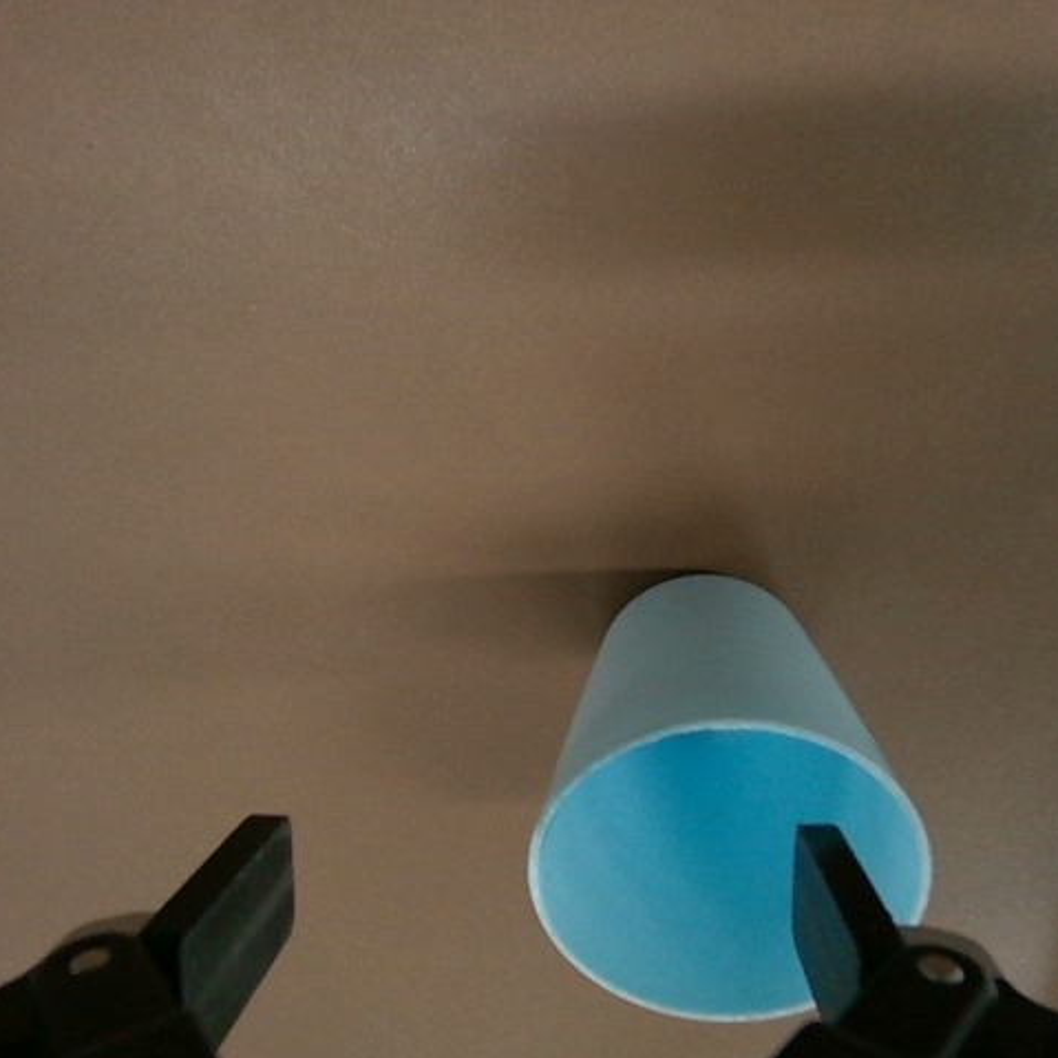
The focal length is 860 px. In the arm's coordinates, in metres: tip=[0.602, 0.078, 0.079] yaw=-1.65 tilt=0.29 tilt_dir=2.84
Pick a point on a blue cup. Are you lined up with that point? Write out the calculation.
Blue cup: at (683, 884)
Spot straight below the gripper: (546, 856)
Error right in the image ≈ 0.029 m
Error up in the image ≈ -0.035 m
Image right, in the arm's axes = (cos(yaw), sin(yaw)) = (cos(-1.65), sin(-1.65)) = (-0.079, -0.997)
Image up, in the arm's axes = (-sin(yaw), cos(yaw)) = (0.997, -0.079)
Move = error right × image right + error up × image up = 0.029 × (-0.079, -0.997) + (-0.035) × (0.997, -0.079) = (-0.037, -0.026) m
New position = tip + move = (0.602, 0.078) + (-0.037, -0.026) = (0.565, 0.052) m
Length of the move = √((-0.037)² + (-0.026)²) = 0.045 m
Lined up (within 0.02 m)? 0.045 ≥ 0.02, so no
